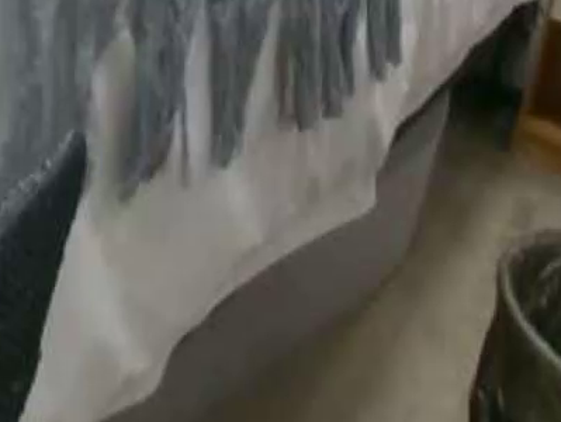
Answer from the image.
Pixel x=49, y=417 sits 340 millimetres from the camera.
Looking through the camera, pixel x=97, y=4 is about 295 millimetres away.
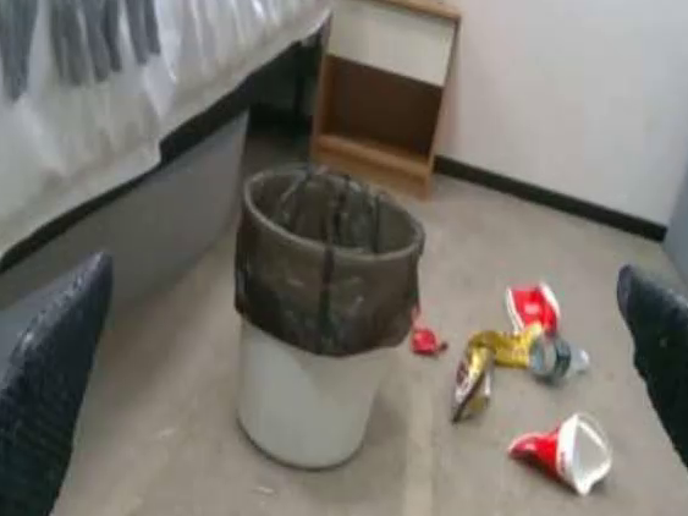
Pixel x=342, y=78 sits 2028 millimetres from the camera.
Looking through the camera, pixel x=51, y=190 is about 637 millimetres away.
